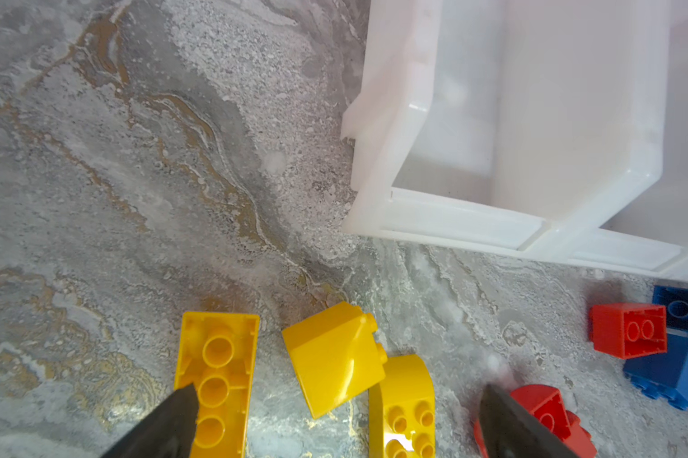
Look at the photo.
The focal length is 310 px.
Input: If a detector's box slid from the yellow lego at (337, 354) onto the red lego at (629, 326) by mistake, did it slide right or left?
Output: right
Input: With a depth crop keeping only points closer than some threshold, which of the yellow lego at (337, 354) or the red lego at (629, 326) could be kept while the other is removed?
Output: the yellow lego
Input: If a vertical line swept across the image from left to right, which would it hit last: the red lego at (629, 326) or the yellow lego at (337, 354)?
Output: the red lego
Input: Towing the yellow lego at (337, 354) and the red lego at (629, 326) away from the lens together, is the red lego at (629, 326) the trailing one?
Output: no
